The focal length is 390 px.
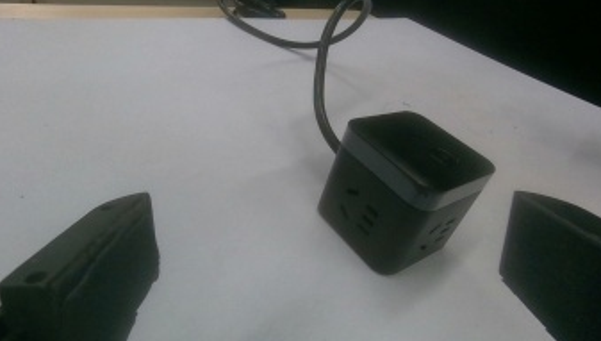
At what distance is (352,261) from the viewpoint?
19.7 centimetres

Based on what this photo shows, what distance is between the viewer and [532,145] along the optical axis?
1.246ft

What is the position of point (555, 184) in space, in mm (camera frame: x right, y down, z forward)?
(213, 12, 327)

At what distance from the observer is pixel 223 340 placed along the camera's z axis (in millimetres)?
145

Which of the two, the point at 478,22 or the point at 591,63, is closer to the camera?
the point at 591,63

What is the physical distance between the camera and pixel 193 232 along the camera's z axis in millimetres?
186

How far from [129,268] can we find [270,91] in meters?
0.27

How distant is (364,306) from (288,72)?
0.819 ft

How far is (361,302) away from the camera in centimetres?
17.7

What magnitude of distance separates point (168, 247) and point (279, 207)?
0.07m

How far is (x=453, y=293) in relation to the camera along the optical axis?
0.20m

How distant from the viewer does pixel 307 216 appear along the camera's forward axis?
0.22 metres

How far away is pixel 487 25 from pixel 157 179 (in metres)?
0.83

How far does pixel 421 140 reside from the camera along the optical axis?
19.4 cm

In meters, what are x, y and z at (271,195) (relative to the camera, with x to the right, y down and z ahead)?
(-0.017, 0.015, 0.222)

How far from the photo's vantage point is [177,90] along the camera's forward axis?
289 millimetres

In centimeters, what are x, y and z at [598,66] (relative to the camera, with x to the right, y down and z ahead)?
(50.2, -17.4, 66.7)

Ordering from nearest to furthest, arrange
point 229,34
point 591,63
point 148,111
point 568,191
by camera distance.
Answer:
point 148,111 < point 568,191 < point 229,34 < point 591,63

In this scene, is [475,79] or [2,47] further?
[475,79]

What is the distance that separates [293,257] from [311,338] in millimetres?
42

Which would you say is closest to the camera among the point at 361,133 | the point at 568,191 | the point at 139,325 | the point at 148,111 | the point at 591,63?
the point at 139,325

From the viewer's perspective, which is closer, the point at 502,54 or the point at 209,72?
the point at 209,72

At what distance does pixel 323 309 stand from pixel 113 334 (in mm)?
116
